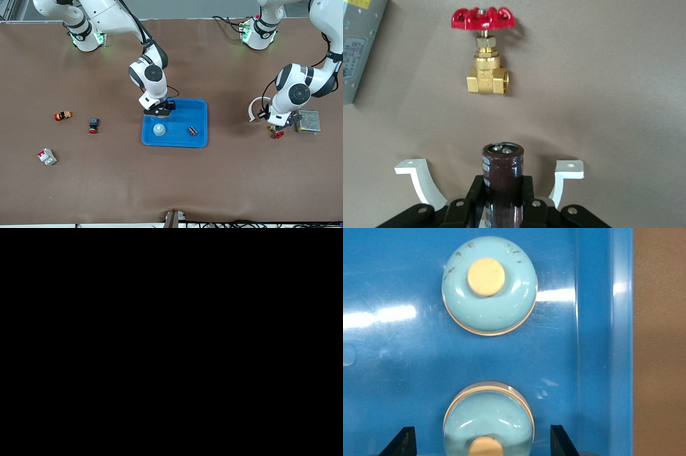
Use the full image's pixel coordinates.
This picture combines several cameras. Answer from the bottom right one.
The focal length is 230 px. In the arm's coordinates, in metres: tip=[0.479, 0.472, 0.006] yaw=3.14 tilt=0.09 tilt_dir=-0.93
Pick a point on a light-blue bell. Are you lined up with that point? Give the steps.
Light-blue bell: at (488, 432)
Spot straight below the gripper: (483, 429)
Offset right in the image ~ 0.007 m
Offset up in the image ~ 0.012 m
Image right, in the arm's axes = (cos(yaw), sin(yaw)) = (cos(3.14), sin(3.14)) = (-1.000, 0.002)
Image up, in the arm's axes = (-sin(yaw), cos(yaw)) = (-0.002, -1.000)
Move = offset right * image right + offset up * image up = 0.007 * (-1.000, 0.002) + 0.012 * (-0.002, -1.000) = (-0.007, -0.012) m
Target = tip + move = (0.479, 0.472) + (-0.007, -0.012) = (0.472, 0.460) m
Length of the move = sqrt((-0.007)**2 + (-0.012)**2) = 0.014 m
Lined up (within 0.02 m)? 0.014 < 0.02, so yes
